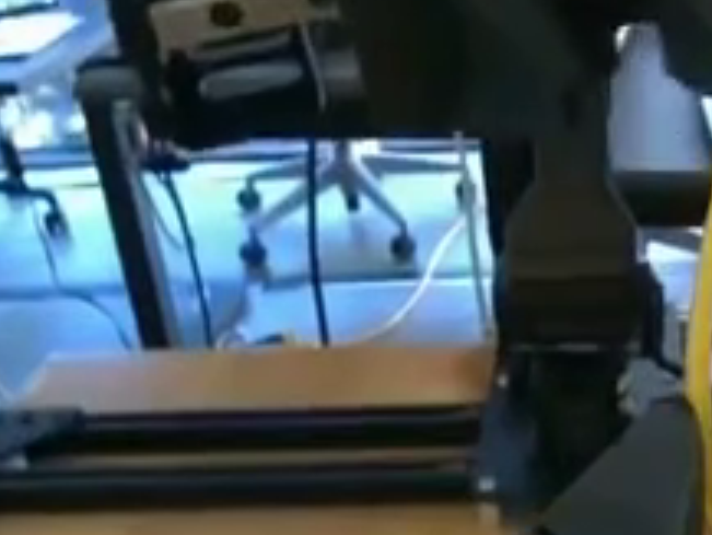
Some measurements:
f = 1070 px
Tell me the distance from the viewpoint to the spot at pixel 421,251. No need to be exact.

263 centimetres

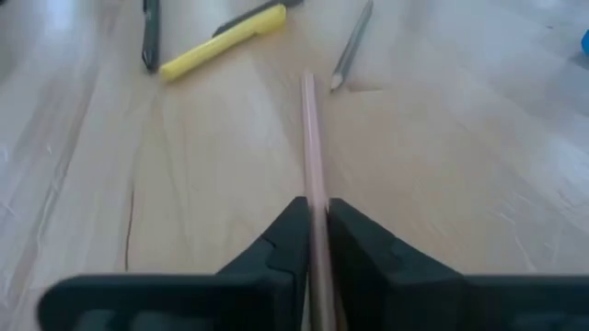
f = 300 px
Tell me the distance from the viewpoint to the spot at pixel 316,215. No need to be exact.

11 centimetres

